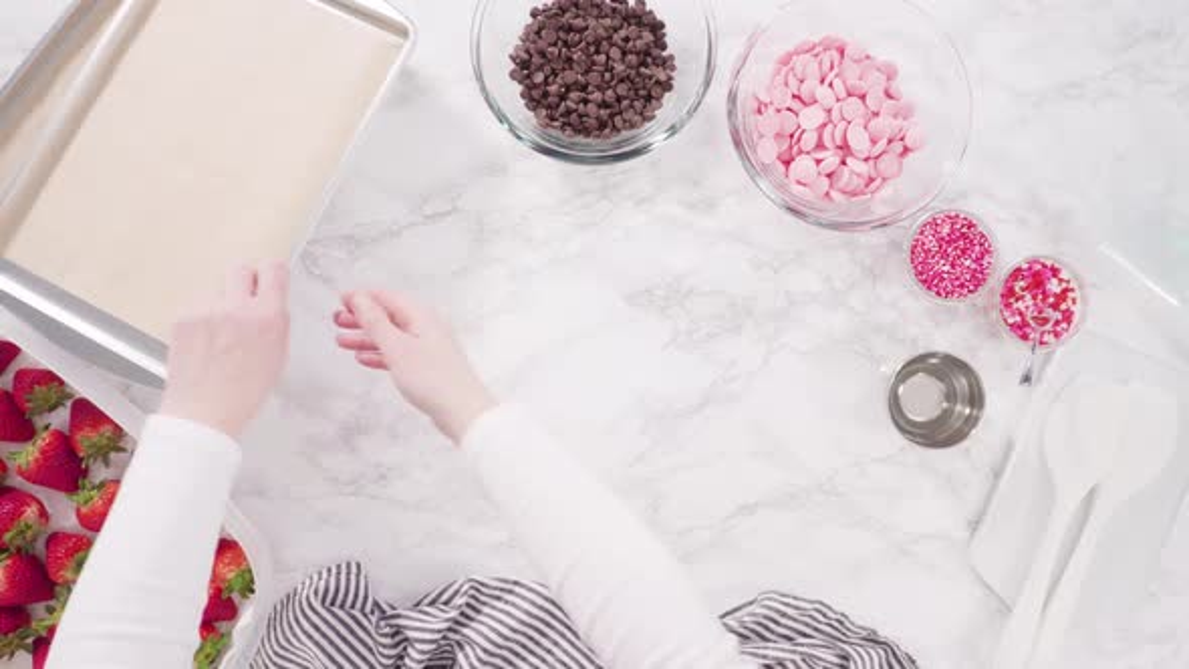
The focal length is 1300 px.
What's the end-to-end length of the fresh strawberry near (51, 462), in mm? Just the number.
50
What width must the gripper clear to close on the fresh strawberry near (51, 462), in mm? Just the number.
35
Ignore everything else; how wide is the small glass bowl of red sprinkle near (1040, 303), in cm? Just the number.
6.3
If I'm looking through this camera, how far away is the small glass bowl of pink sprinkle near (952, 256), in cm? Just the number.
87.5
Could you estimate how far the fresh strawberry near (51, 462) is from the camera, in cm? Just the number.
81.2
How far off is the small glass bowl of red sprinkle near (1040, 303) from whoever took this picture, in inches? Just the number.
34.5
